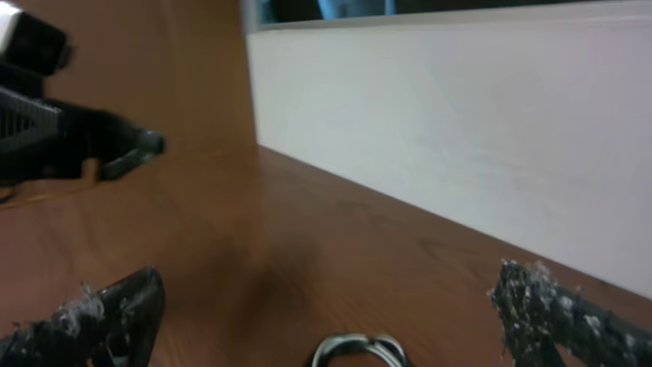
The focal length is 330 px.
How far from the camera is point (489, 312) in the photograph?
1.467 feet

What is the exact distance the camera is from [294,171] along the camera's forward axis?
0.94 m

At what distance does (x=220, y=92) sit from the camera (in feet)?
3.33

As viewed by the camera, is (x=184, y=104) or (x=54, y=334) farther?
(x=184, y=104)

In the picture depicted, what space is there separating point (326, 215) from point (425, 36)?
1.292 ft

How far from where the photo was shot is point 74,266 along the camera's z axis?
57.9 cm

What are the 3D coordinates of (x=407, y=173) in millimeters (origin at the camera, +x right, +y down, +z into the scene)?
(177, -22, 724)

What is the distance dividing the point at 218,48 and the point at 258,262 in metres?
0.70

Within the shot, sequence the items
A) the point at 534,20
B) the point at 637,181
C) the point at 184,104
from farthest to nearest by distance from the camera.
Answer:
the point at 184,104 → the point at 534,20 → the point at 637,181

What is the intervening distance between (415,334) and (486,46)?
1.470 ft

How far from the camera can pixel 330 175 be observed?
90.1 centimetres

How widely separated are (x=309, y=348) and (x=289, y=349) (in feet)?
0.08

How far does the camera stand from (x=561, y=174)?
50.1 centimetres

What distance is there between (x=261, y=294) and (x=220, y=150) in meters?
0.68

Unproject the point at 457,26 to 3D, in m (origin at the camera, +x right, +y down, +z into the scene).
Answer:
(0.220, -0.264, 0.552)

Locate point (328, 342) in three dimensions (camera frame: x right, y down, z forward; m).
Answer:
(0.003, 0.199, 0.414)

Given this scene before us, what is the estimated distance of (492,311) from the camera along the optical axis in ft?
1.47

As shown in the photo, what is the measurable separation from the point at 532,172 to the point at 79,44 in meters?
1.00

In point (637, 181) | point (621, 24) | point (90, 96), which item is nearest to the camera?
point (621, 24)

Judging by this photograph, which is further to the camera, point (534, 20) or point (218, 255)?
point (218, 255)

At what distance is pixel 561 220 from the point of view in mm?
520

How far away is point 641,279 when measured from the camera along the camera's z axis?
46.8 centimetres

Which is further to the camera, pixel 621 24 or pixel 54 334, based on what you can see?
pixel 621 24
